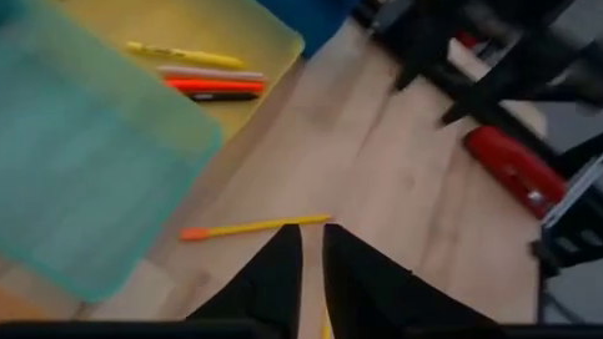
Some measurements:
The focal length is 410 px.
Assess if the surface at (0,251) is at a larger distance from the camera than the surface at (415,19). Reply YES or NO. NO
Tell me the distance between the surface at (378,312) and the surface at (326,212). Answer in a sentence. It comes to 408 mm.
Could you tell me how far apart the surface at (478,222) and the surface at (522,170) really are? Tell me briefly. Somewhere around 131 mm.
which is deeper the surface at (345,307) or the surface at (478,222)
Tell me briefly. The surface at (478,222), by depth.
